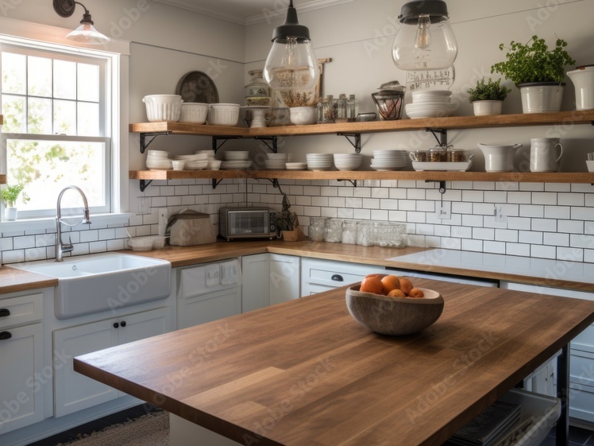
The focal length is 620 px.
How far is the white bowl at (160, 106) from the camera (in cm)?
459.8
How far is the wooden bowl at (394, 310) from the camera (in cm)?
220.9
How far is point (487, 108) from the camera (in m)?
4.047
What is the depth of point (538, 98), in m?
3.762
